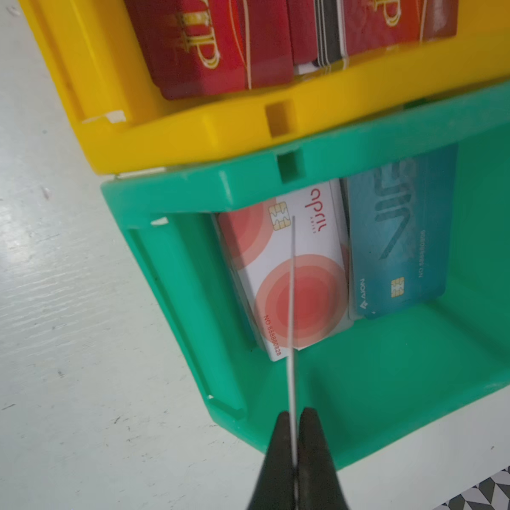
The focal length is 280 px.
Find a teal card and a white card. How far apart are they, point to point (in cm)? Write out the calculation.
Teal card: at (398, 247), depth ≈ 15.6 cm
White card: at (323, 252), depth ≈ 14.8 cm
Difference across the image ≈ 4.2 cm
Depth difference = 15.6 - 14.8 = 0.8 cm
Total distance = sqrt(difference across the image^2 + depth difference^2) = sqrt(4.2^2 + 0.8^2) = 4.3 cm
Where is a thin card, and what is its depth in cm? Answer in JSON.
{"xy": [293, 309], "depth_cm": 15.3}
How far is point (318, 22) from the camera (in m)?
0.116
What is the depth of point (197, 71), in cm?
10.9
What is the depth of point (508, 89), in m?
0.076
